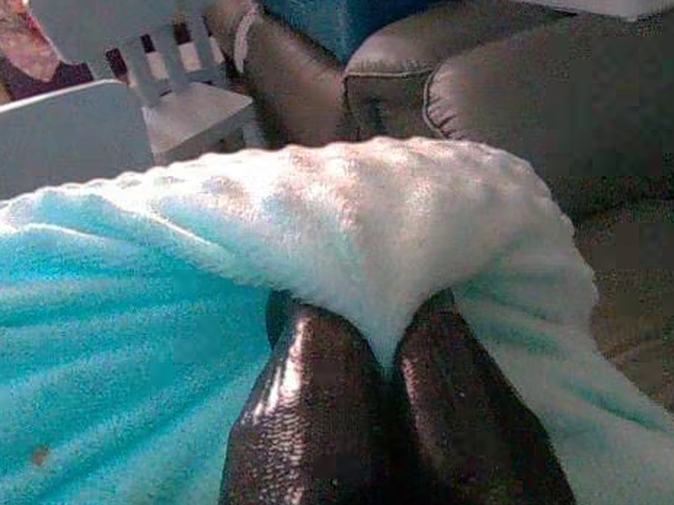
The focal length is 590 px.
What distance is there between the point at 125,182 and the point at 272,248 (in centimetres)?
4.9

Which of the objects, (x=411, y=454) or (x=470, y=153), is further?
(x=470, y=153)

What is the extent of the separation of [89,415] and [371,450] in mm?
52

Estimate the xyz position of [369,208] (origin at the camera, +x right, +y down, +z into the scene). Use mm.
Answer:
(5, -6, 87)

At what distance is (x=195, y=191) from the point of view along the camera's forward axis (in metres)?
0.102

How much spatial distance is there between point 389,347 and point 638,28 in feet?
2.474

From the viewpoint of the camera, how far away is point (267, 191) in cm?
9.6

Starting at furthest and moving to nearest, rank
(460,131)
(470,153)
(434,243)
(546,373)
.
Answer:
(460,131), (470,153), (546,373), (434,243)

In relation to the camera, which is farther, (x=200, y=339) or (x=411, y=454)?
(x=200, y=339)

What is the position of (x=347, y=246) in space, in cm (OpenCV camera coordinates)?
(0.1, -0.1, 7.8)

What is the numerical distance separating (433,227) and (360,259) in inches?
0.66

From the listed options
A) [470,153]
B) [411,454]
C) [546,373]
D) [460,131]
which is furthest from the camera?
[460,131]

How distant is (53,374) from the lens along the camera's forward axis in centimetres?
9.1

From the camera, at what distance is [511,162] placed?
0.149 meters

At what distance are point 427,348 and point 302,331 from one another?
15 millimetres

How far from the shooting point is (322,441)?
0.060m

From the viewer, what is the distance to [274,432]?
6.2 centimetres

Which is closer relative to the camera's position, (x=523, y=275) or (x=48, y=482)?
(x=48, y=482)

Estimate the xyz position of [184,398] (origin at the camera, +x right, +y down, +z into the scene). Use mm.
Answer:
(-25, 24, 98)

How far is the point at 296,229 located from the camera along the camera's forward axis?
83 millimetres

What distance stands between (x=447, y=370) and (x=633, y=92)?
2.218 feet

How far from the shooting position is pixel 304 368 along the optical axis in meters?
0.067

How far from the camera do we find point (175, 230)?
96 mm
